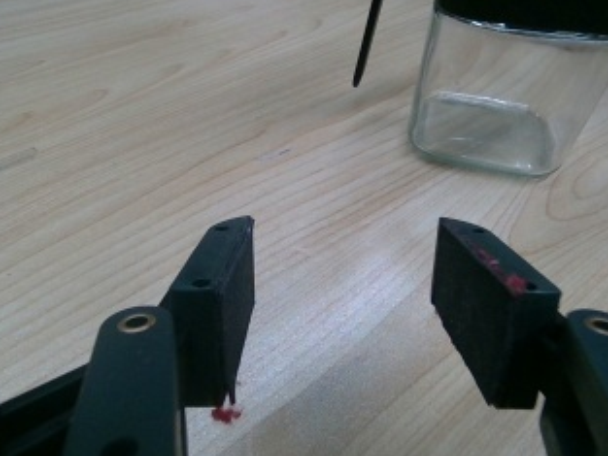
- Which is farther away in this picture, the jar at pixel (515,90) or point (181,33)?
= point (181,33)
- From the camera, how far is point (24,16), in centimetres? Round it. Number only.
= 32
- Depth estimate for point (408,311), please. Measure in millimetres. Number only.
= 147
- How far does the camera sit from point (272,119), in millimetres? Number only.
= 229
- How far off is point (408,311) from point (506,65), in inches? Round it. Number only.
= 4
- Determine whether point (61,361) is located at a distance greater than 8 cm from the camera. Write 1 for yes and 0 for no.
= 1
